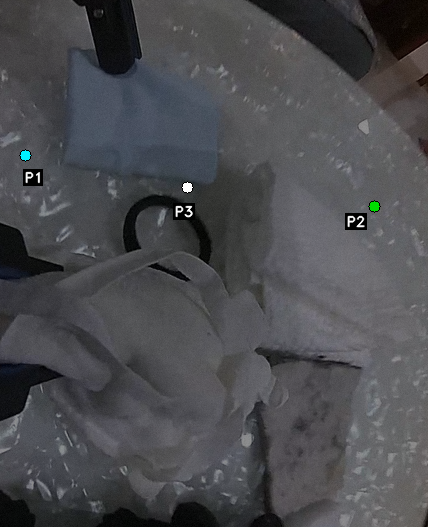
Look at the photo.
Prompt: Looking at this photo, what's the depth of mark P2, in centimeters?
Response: About 31.4 centimeters

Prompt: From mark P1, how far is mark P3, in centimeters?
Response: About 9.2 centimeters

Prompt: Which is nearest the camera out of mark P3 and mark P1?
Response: Mark P1

